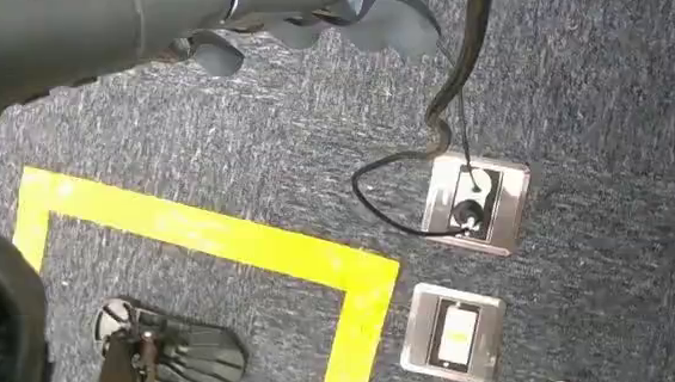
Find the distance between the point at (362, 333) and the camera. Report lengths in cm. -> 68.3
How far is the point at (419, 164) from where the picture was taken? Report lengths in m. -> 0.667
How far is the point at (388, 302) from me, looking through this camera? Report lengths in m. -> 0.677
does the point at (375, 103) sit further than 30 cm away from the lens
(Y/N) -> Y
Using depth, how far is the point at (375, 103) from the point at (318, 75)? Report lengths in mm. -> 85
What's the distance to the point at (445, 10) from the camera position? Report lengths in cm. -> 66.0
